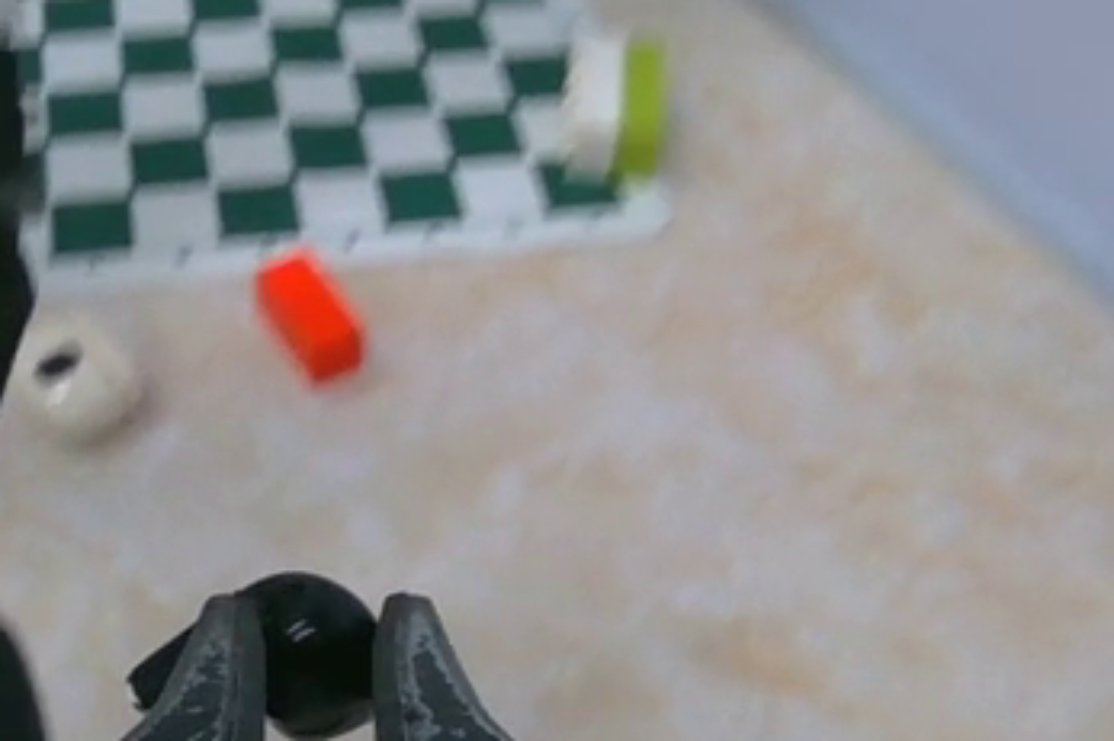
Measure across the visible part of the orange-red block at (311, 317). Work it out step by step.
True span ≈ 5.6 cm
Edge pixels: (274, 261), (347, 370)
Apparent span = √((347 − 274)² + (370 − 261)²) = 131 px
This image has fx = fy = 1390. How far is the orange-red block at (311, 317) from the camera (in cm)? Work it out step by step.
Distance = focal length × true span ÷ apparent span = 1390 × 5.6 ÷ 131 = 59.4 cm
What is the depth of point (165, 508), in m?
0.538
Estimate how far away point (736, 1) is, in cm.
73.0
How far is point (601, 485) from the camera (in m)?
0.551
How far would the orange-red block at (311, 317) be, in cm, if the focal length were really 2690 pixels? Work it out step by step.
Distance = focal length × true span ÷ apparent span = 2690 × 5.6 ÷ 131 = 115.0 cm
